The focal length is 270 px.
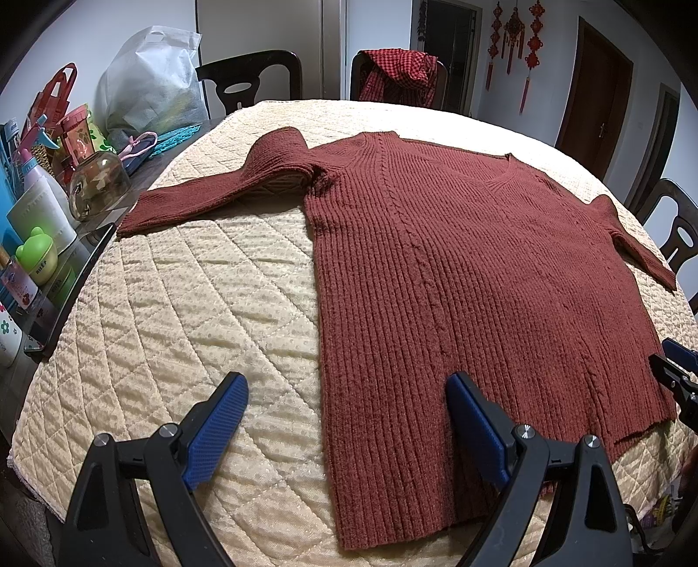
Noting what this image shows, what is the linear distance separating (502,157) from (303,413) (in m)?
0.371

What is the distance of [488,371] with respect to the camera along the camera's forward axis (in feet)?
0.312

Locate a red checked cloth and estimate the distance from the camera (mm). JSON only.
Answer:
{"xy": [399, 72], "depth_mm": 724}

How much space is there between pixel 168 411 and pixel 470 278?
6.12 inches

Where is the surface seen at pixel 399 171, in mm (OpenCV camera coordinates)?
(47, -110, 212)

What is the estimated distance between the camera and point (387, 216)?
0.529 ft

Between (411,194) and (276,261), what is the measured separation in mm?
112

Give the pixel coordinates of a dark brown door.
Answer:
(597, 100)

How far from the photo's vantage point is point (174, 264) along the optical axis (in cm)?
14.3

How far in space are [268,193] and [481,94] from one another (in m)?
3.542

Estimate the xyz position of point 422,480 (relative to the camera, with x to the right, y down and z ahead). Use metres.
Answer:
(0.025, 0.059, 0.069)

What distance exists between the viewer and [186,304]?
12.3cm

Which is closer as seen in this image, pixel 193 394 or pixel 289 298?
pixel 193 394

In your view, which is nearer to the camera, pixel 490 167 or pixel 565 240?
pixel 565 240

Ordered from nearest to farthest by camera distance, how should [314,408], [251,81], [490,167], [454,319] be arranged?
[314,408]
[454,319]
[490,167]
[251,81]

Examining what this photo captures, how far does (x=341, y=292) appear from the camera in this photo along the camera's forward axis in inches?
4.91

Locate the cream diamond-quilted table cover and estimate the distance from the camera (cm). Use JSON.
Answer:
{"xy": [187, 313], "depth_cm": 12.0}

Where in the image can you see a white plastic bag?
(148, 87)

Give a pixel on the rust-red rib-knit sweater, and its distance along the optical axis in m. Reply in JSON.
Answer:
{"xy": [471, 279], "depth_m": 0.128}

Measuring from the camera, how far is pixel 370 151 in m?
0.240

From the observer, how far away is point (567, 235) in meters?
0.170

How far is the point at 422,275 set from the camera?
5.09 inches
